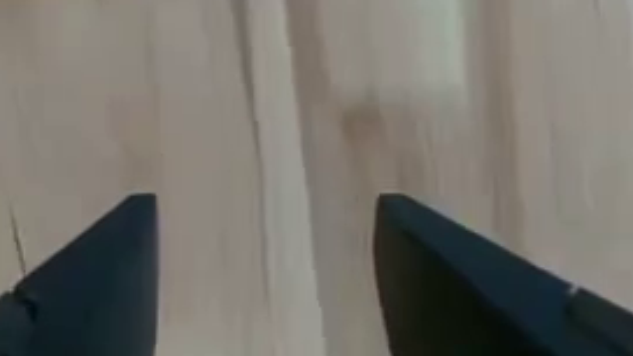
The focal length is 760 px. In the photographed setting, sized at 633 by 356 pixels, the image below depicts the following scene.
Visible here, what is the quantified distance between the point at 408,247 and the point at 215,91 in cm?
9.8

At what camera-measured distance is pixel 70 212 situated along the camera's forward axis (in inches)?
7.00

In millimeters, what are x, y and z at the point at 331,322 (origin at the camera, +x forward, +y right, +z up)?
(192, 3, -35)

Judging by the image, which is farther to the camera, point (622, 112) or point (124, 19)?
point (622, 112)

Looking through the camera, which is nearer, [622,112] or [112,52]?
[112,52]

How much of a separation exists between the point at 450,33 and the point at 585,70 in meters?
0.036

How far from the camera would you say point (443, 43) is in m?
0.193

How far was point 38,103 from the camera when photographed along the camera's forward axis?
0.174 m

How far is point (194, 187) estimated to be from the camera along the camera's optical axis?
7.22 inches

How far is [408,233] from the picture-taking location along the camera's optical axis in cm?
9.6

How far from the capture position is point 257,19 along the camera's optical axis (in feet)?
0.601

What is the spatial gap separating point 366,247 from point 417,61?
0.048 m

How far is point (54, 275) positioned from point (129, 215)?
2.0 cm

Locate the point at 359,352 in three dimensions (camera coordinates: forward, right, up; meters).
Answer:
(0.194, 0.010, -0.042)

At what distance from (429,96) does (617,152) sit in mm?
50

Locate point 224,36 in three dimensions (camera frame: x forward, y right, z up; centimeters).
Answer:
(18.2, -2.3, 3.5)

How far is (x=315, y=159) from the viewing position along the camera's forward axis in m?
0.189

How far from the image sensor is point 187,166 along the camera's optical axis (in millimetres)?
183

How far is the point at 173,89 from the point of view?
180mm

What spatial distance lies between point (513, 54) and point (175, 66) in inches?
3.33
